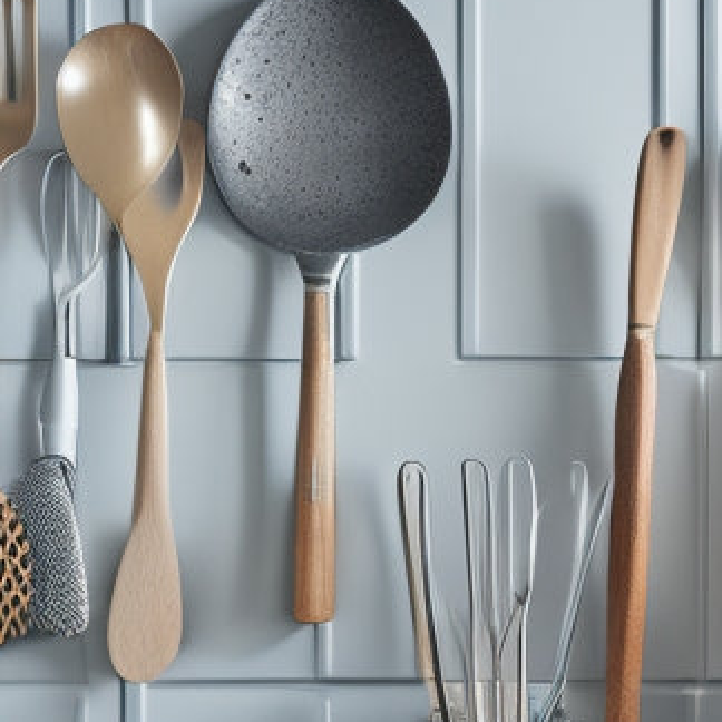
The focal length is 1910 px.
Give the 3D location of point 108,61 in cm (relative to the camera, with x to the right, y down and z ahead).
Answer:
(-16, -19, 123)

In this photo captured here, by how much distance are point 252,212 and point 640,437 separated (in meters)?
0.29

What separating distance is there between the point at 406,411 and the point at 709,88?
29cm

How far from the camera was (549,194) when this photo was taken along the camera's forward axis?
49.3 inches

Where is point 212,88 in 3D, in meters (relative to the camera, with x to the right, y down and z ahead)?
(-0.10, -0.18, 1.24)

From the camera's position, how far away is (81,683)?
1.25 m

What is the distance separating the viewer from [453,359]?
1.26 meters

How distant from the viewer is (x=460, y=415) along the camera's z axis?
1.26m

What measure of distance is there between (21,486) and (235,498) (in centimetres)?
14

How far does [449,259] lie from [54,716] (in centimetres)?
39

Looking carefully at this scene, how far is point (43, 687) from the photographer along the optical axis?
1.25 m

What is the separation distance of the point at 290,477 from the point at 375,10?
31 centimetres

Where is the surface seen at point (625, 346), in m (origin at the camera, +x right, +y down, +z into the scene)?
(0.17, -0.01, 1.23)

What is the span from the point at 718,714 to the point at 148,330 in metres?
0.45

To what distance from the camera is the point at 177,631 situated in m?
1.23

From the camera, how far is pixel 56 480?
1221 millimetres

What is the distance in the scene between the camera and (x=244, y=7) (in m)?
1.26

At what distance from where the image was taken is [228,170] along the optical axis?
123cm
